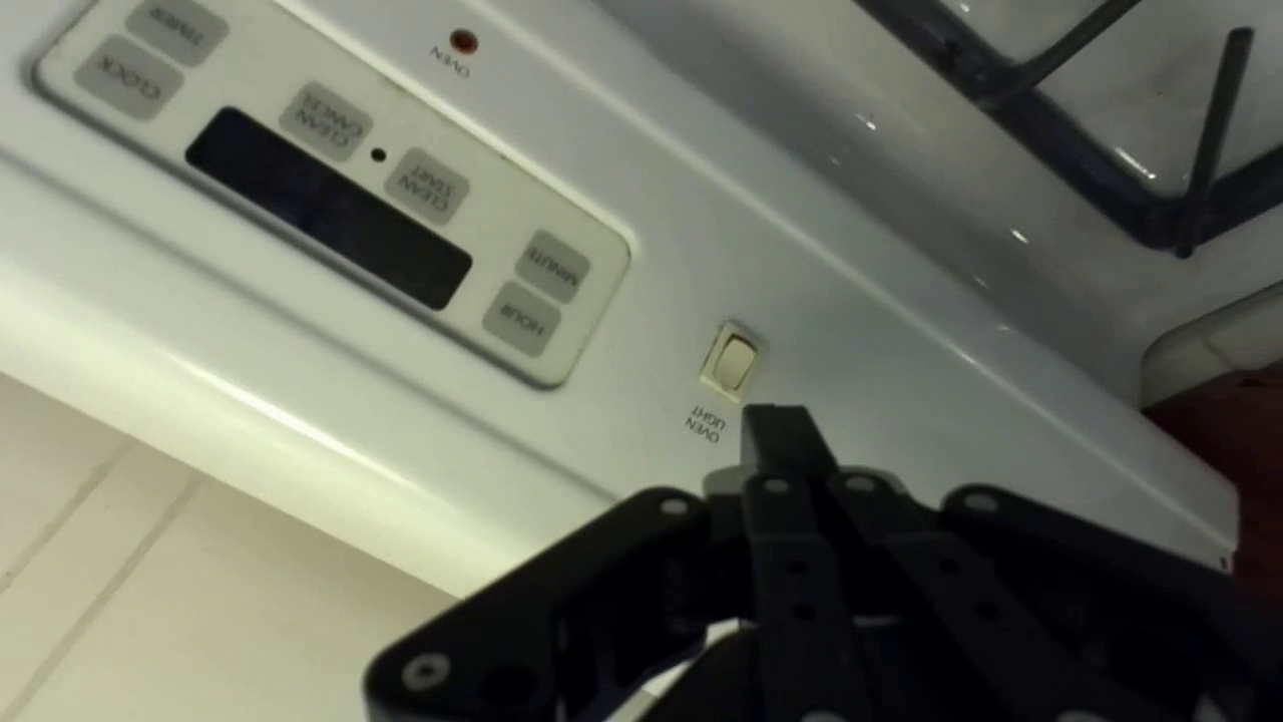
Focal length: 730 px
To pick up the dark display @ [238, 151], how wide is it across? roughly 18 mm
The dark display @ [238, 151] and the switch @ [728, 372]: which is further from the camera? the switch
